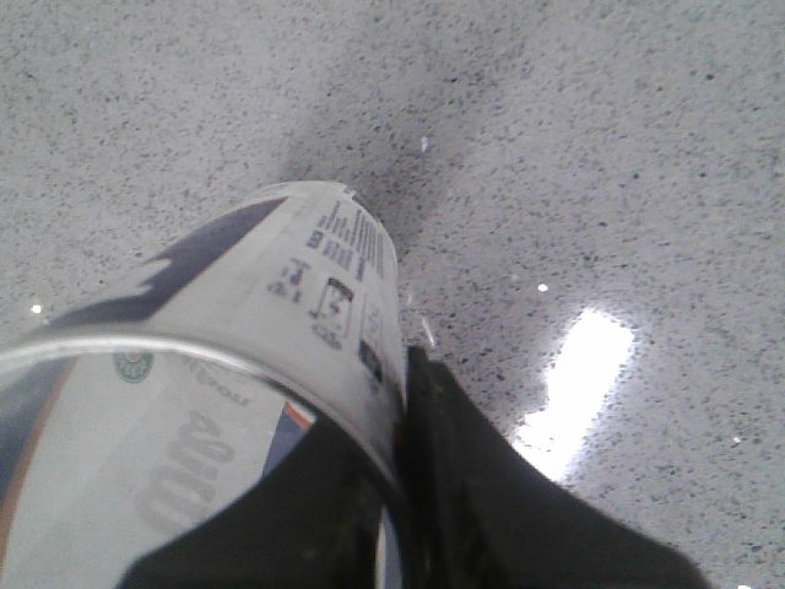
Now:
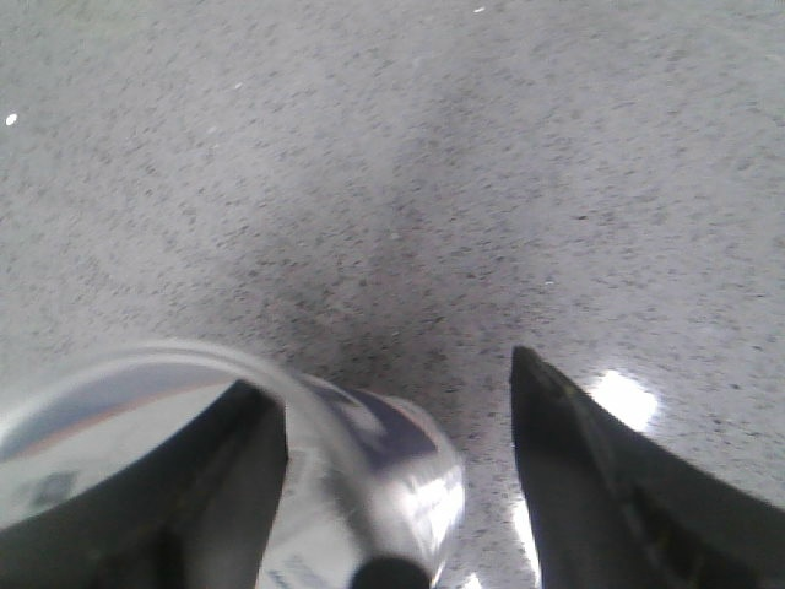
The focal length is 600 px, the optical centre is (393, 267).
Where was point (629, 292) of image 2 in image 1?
[501, 145]
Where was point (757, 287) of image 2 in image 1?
[621, 127]
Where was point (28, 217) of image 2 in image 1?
out of view
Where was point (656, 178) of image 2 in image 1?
[522, 32]
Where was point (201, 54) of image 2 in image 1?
out of view
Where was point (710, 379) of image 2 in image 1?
[580, 219]
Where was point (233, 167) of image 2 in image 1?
[111, 63]
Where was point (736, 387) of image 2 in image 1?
[605, 223]
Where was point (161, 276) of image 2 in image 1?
[48, 178]
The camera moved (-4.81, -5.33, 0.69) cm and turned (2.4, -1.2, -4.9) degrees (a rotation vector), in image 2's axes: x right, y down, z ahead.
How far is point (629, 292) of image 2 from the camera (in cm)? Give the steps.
In image 1: (501, 145)
Lens distortion: small
Corrected for the turn = (501, 145) rotated by (-2.4, 1.2, 4.9) degrees = (522, 181)
Disparity in y = 181 - 292 = -111 px
Pixels from centre = 181 - 267 = -86 px
Depth = (focal length * move down - pixels from centre * move ahead) / disparity = (600 * (-5.33) - (-86) * 0.69) / (-111) = (-3198 - (-59.34)) / (-111) = -3138.66 / (-111) = 28.3 cm
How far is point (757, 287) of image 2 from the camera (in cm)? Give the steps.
In image 1: (621, 127)
Lens distortion: small
Corrected for the turn = (621, 127) rotated by (-2.4, 1.2, 4.9) degrees = (644, 173)
Disparity in y = 173 - 287 = -114 px
Pixels from centre = 173 - 267 = -94 px
Depth = (focal length * move down - pixels from centre * move ahead) / disparity = (600 * (-5.33) - (-94) * 0.69) / (-114) = (-3198 - (-64.86)) / (-114) = -3133.14 / (-114) = 27.5 cm
